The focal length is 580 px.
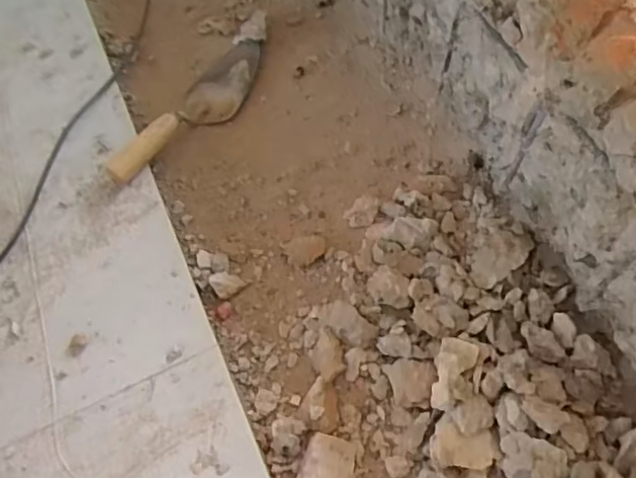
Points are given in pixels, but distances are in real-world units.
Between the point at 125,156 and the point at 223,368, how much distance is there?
310 mm

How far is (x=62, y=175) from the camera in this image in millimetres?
782

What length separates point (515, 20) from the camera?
57.3 cm

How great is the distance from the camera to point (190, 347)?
681 mm

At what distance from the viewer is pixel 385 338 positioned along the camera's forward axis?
644 millimetres

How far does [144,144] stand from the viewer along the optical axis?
0.78m

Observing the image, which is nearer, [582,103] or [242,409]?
[582,103]

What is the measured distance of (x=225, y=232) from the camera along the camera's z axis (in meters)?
0.77

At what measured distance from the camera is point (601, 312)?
608 mm

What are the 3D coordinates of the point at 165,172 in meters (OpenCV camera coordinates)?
(-0.216, -0.094, 0.823)

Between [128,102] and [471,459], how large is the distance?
658 mm

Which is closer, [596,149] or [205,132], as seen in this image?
[596,149]

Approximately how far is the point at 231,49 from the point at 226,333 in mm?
444

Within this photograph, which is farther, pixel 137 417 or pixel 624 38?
pixel 137 417

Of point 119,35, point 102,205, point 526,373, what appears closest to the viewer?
point 526,373

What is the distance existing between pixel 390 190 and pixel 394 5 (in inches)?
9.95

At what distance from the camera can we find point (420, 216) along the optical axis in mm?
716

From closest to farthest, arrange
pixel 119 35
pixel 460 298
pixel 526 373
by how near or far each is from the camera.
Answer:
pixel 526 373 < pixel 460 298 < pixel 119 35

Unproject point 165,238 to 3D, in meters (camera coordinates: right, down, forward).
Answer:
(-0.194, -0.001, 0.738)

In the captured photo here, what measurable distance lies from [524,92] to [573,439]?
1.121 ft

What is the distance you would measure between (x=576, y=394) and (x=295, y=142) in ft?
1.53

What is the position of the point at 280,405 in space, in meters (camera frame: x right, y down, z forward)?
(-0.042, 0.188, 0.656)

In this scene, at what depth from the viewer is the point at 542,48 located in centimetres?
54.2
